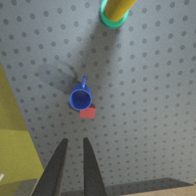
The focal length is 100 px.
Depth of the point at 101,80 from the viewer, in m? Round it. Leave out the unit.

0.41

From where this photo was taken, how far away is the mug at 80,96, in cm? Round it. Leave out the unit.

41

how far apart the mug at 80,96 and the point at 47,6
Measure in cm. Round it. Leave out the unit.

31

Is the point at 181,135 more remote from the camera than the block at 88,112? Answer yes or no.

yes

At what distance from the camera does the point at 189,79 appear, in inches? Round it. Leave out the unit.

18

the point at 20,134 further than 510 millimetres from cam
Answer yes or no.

yes

